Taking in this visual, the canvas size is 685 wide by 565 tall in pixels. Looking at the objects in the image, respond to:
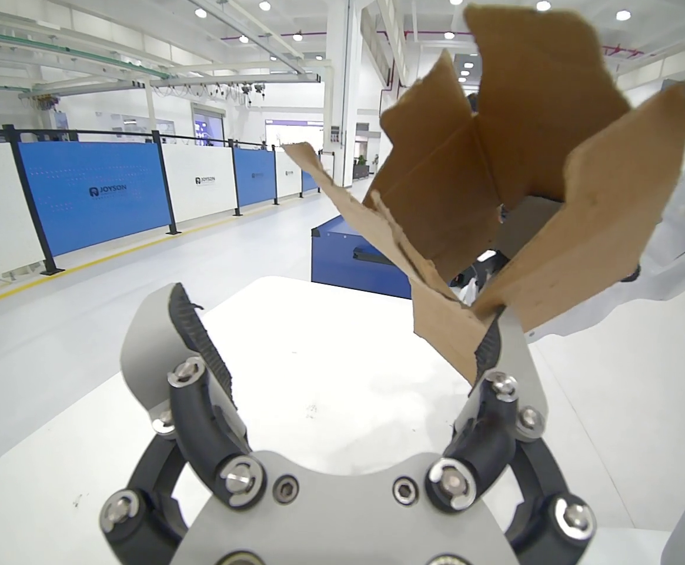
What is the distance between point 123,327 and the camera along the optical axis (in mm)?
1672

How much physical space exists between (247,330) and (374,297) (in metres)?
0.324

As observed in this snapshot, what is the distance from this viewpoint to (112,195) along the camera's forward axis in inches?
105.59

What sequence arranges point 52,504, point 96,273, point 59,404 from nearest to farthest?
point 52,504, point 59,404, point 96,273

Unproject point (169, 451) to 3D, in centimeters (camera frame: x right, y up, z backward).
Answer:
(-5.0, -4.8, -7.6)

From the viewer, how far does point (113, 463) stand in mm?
293

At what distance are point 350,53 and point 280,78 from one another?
1.569 metres

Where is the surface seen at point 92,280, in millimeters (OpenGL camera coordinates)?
(-2054, 23, -2234)

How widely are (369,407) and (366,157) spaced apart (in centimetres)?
745.6

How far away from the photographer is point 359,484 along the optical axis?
58 millimetres

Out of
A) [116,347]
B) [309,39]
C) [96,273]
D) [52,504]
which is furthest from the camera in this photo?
[309,39]

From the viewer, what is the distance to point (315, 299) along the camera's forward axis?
2.274ft

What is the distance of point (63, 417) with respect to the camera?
1.118 feet

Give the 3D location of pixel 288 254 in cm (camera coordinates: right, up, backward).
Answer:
(-56.8, 29.5, -298.2)

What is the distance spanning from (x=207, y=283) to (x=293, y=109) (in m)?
5.481

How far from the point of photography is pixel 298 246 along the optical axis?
324.9cm

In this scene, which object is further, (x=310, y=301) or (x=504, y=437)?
(x=310, y=301)

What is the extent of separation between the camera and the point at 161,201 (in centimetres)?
319.6

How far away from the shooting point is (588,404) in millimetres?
1317

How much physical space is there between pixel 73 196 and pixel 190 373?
3.335 m

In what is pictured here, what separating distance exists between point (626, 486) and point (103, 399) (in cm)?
163.8

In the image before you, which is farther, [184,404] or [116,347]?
[116,347]

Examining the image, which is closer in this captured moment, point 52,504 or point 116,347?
point 52,504
